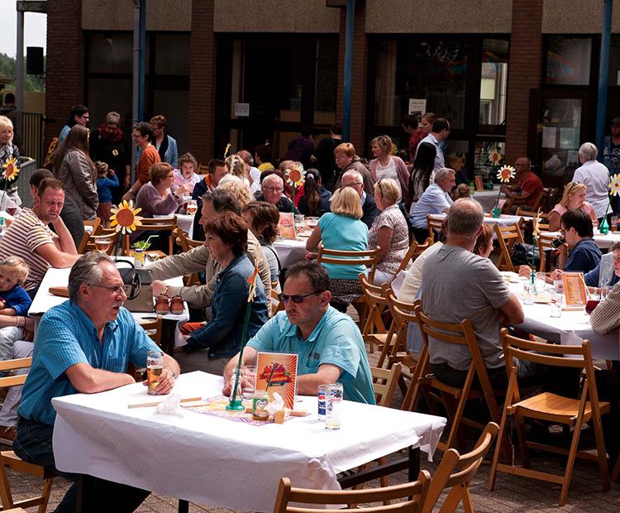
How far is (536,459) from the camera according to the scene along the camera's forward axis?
23.1 feet

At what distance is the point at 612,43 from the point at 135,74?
27.3 feet

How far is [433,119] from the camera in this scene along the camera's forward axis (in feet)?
57.0

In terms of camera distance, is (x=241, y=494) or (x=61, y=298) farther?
(x=61, y=298)

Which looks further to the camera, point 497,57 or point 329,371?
point 497,57

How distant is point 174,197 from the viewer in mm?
13398

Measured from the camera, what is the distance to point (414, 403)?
7.21 metres

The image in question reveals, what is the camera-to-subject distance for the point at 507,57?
20172 mm

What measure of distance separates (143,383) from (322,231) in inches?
214

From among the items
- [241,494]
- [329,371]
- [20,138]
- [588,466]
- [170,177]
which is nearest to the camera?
[241,494]

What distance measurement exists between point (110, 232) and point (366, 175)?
167 inches

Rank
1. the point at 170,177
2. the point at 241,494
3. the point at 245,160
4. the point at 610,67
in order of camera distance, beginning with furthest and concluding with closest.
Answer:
1. the point at 610,67
2. the point at 245,160
3. the point at 170,177
4. the point at 241,494

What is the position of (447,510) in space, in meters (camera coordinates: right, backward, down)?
(0.52, -4.31, 0.96)

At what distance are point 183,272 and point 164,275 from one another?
144mm

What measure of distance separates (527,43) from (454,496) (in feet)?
53.3

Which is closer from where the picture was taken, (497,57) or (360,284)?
(360,284)

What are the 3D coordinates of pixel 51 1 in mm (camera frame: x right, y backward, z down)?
(-5605, -24609, -5533)

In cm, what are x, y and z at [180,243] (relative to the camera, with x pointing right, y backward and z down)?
(-128, -1126, -13)

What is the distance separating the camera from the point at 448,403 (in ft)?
23.4

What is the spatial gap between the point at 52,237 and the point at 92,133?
31.9ft

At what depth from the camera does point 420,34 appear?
20875mm

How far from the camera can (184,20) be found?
23.3m

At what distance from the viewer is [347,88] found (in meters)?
19.5
